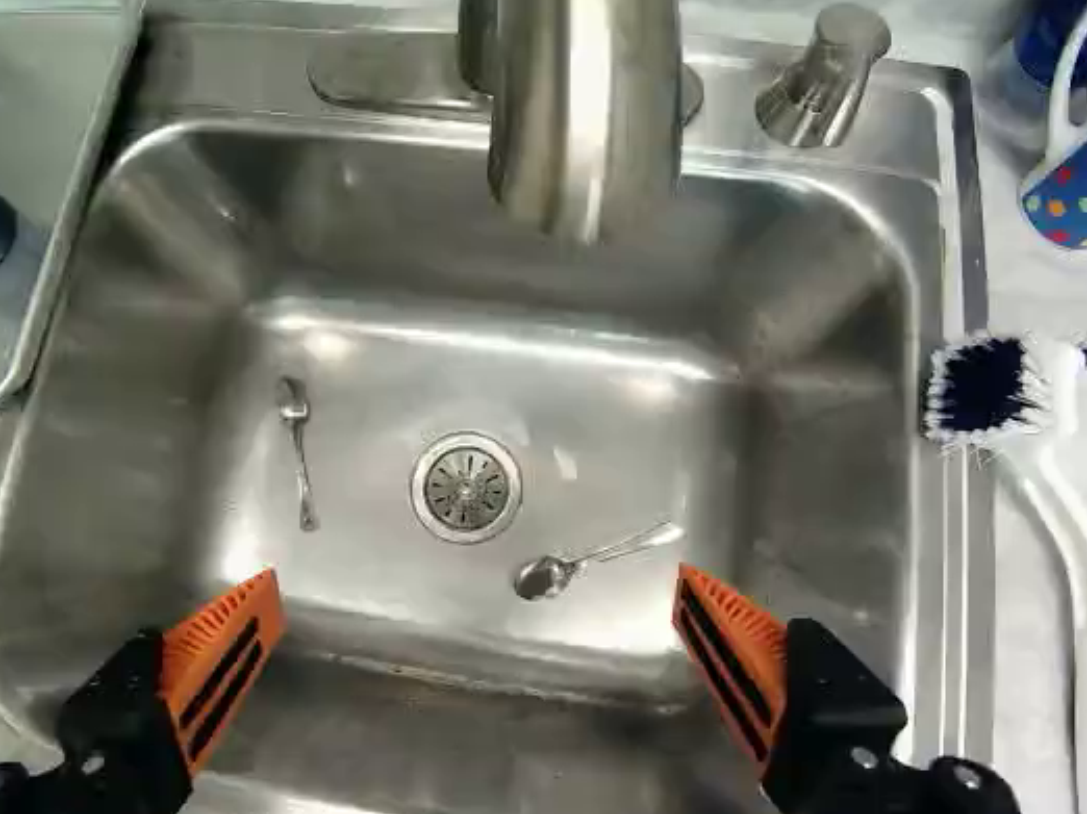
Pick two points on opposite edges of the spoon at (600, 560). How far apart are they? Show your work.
True size ~ 16.7 cm
Opposite edges: (516, 585), (680, 538)
Apparent size = sqrt((680 - 516)**2 + (585 - 538)**2) = 171 px
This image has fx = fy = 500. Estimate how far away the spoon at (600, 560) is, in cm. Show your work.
Depth = focal length * true size / apparent size = 500 * 16.7 / 171 = 48.8 cm
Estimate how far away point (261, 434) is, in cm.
50.6
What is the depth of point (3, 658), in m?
0.290
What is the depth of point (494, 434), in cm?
51.6
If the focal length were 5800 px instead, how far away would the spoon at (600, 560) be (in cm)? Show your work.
Depth = focal length * true size / apparent size = 5800 * 16.7 / 171 = 566.4 cm
